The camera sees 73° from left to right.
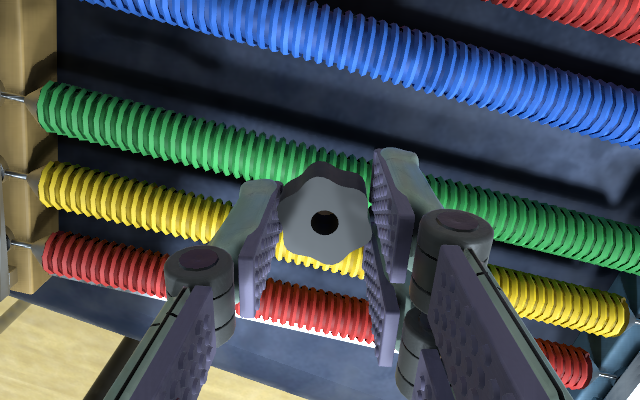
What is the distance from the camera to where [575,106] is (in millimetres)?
196

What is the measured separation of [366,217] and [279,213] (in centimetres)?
2.7

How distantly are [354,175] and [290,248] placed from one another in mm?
31

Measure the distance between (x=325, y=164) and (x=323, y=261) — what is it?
0.031 metres

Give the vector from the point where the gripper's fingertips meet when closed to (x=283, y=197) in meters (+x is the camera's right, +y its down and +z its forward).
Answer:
(-0.012, -0.011, 0.003)

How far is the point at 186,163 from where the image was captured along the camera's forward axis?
0.221 meters

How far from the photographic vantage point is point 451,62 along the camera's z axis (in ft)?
0.625

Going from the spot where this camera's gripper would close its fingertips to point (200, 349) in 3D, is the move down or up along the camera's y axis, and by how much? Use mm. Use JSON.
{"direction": "down", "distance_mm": 18}

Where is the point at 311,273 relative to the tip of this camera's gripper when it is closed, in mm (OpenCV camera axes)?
(-7, 39, 163)

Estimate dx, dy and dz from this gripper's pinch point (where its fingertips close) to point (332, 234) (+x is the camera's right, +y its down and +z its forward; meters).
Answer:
(0.003, 0.001, 0.006)

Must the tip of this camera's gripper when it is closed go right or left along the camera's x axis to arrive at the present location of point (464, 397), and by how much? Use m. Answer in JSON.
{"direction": "right", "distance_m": 0.022}

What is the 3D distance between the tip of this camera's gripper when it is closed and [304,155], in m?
0.093

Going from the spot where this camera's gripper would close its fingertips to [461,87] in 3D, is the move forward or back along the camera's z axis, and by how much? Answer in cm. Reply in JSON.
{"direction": "forward", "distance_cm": 6.8}

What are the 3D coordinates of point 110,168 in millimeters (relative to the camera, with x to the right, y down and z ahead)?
(-129, -19, 267)

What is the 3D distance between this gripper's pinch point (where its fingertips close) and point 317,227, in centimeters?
1.0

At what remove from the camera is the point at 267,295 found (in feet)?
0.826

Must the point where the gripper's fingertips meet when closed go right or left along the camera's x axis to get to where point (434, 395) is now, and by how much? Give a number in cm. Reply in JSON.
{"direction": "right", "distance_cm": 2.1}

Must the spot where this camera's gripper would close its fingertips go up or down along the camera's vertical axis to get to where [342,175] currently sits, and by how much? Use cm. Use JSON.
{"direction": "up", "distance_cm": 1.8}

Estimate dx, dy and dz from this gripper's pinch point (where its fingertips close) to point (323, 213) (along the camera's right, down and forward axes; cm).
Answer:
(0.0, -0.5, 2.0)

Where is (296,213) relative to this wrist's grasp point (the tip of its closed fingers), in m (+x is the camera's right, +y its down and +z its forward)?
(-0.008, -0.006, 0.004)
